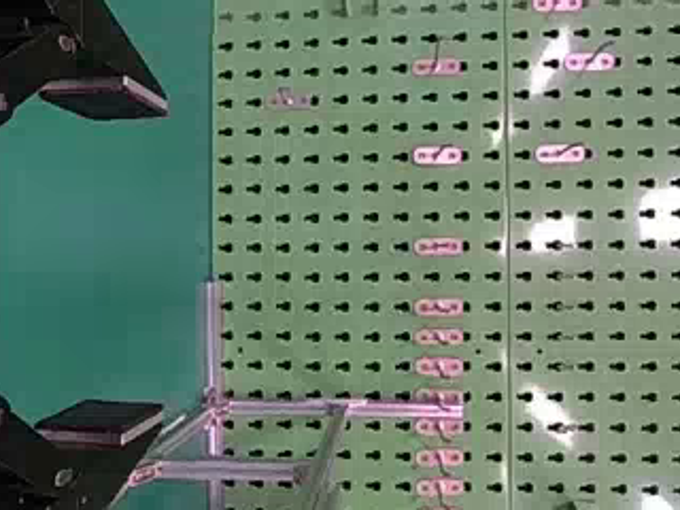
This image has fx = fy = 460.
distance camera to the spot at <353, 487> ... 76.2 cm.
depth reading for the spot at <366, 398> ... 77.0 cm.
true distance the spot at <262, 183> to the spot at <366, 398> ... 40.3 cm.
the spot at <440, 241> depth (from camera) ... 74.9 cm.
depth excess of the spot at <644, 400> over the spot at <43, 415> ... 26.9 cm.
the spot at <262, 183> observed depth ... 78.9 cm.
